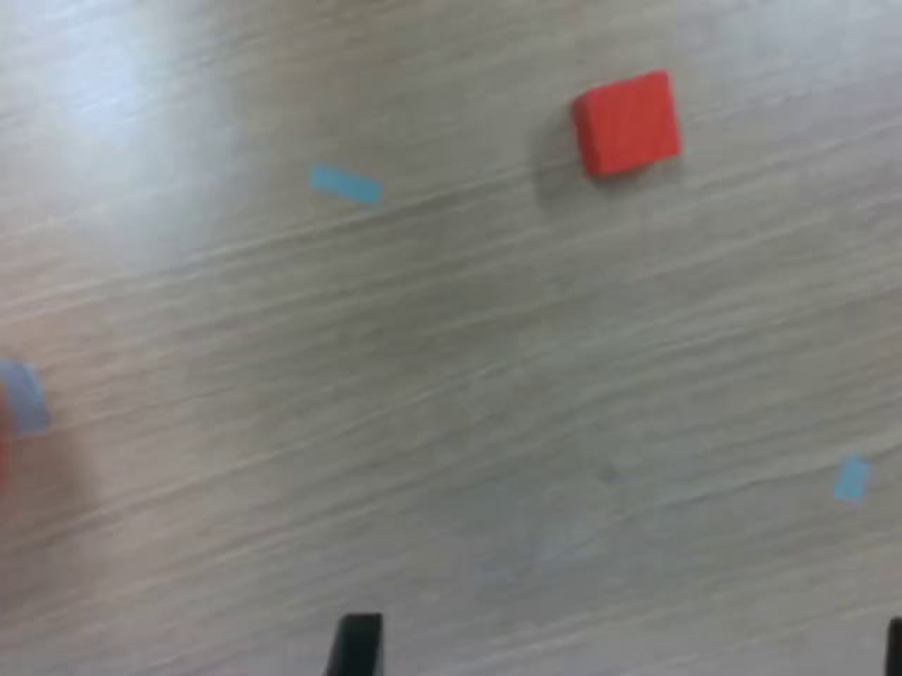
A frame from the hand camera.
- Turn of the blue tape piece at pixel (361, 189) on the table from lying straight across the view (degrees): 17
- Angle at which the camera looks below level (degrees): 80
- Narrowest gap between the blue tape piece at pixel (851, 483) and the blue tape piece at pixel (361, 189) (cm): 19.1
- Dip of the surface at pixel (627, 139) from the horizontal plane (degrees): 1
